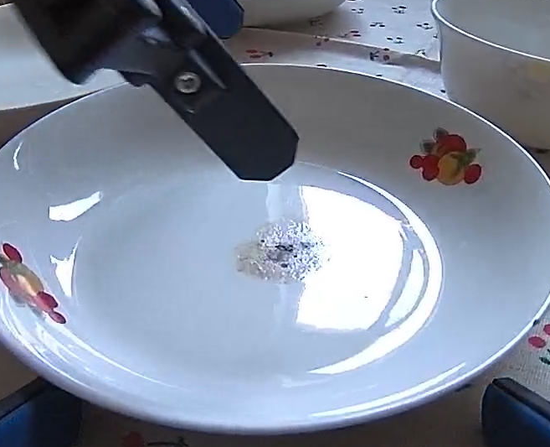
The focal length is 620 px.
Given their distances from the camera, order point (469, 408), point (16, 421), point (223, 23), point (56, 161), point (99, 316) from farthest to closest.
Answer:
point (223, 23) → point (56, 161) → point (99, 316) → point (469, 408) → point (16, 421)

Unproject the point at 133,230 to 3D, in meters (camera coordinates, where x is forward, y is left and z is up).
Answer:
(0.203, 0.047, -0.002)

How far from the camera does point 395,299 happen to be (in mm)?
176

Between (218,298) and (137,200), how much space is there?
5.9 cm

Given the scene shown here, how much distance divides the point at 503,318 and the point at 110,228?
0.420 feet

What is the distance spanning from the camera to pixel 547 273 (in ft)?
0.449

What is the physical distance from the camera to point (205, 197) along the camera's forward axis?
0.221 m

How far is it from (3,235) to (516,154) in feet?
0.535

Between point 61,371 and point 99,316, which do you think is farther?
point 99,316

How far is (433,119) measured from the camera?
0.227m

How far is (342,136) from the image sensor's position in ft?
0.789

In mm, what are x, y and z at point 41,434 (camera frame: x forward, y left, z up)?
(111, 46, -41)

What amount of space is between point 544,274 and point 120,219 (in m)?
0.136

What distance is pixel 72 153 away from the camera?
0.213 meters

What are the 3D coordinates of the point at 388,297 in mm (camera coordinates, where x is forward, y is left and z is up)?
(177, -33, -21)

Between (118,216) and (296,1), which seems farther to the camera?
(296,1)

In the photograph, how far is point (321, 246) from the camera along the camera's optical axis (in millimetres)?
197

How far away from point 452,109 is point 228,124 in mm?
115

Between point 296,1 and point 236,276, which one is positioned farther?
point 296,1

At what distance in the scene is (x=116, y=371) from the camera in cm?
14.5

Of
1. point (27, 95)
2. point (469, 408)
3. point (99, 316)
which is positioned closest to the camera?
point (469, 408)

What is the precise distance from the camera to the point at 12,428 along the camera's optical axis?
0.100m

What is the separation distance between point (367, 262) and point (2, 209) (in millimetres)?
112
